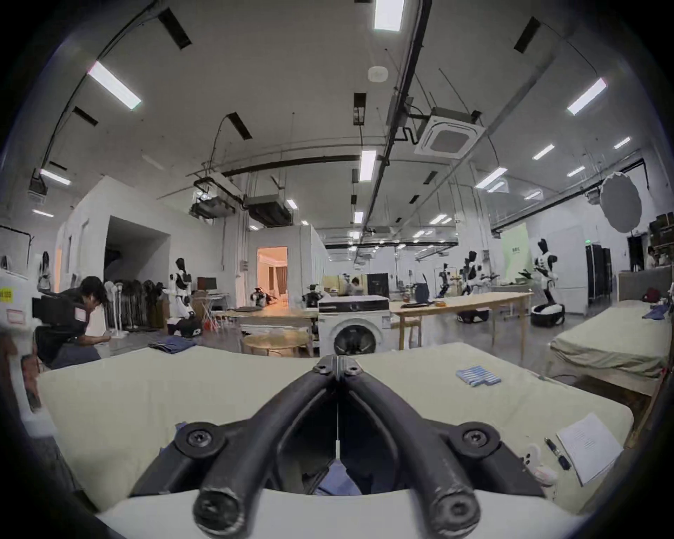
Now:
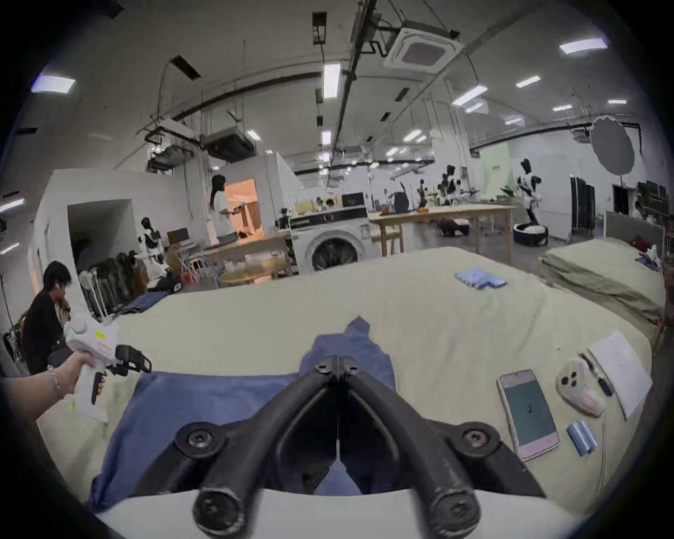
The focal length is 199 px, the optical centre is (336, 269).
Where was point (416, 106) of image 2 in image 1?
[442, 190]
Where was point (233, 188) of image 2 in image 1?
[267, 252]
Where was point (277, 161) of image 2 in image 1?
[311, 233]
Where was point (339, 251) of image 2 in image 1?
[359, 336]
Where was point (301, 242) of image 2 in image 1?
[326, 325]
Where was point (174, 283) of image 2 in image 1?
[194, 327]
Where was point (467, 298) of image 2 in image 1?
[463, 394]
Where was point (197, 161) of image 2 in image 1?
[237, 218]
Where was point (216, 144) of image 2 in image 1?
[257, 207]
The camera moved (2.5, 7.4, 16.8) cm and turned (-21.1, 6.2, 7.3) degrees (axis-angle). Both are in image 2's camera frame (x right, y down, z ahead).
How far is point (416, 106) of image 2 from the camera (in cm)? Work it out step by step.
Match in image 1: (442, 190)
Lens distortion: too large to triangulate
Depth ≈ 556.1 cm
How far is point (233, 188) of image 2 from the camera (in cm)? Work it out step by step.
Match in image 1: (267, 252)
Lens distortion: too large to triangulate
Depth ≈ 573.5 cm
